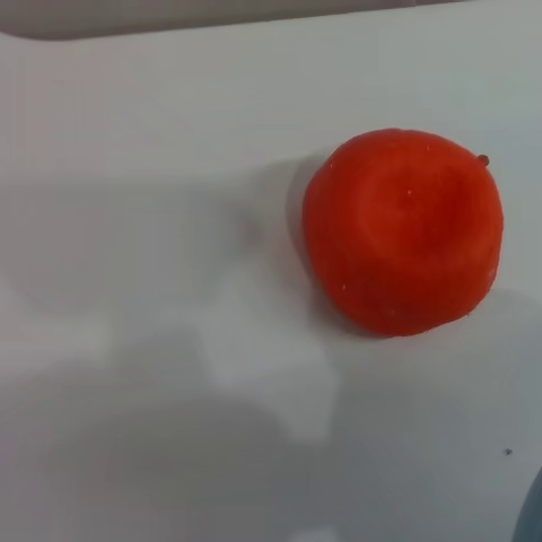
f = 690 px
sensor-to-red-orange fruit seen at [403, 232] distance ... 26 cm.
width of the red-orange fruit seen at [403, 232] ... 8 cm.
